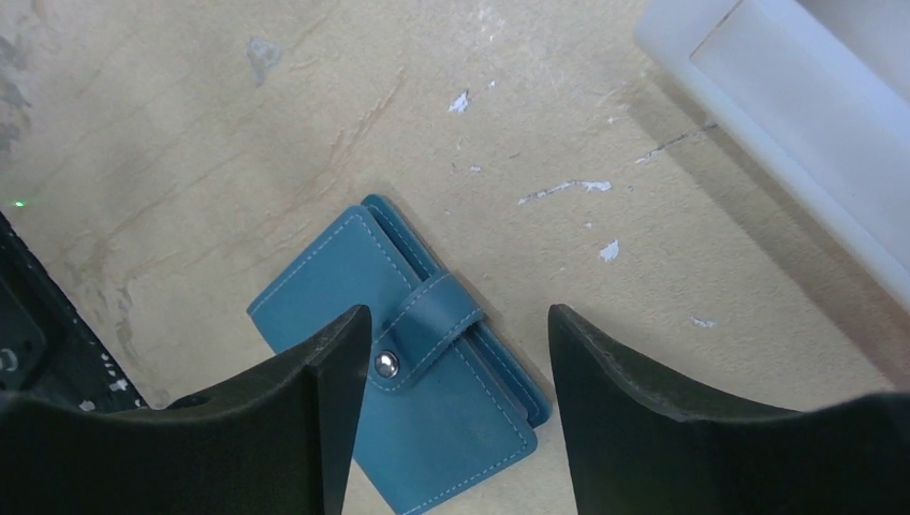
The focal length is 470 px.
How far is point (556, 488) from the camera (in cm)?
17.6
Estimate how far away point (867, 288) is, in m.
0.13
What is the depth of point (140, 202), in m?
0.22
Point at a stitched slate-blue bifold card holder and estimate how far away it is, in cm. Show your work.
Location: (323, 283)
Endpoints: (304, 251), (492, 474)
Apparent size = √((492 - 304)² + (474 - 251)²) = 292 px
Actual size ≈ 10.4 cm
Distance = focal length × actual size / apparent size = 470 × 10.4 / 292 = 16.7 cm
